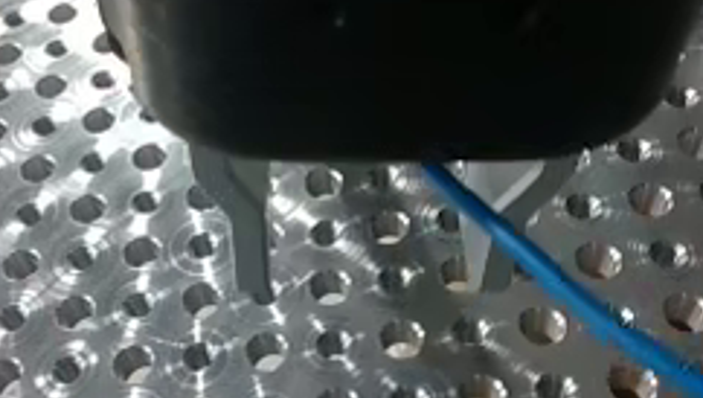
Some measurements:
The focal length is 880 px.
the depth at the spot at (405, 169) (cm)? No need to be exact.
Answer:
21 centimetres
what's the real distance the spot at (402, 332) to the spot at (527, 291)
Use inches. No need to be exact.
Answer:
1 inch
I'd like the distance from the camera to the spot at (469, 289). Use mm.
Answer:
189 millimetres
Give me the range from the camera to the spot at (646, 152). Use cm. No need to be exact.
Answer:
21 centimetres
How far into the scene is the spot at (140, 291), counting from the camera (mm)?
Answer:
194 millimetres
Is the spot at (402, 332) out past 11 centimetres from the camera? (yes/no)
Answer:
yes
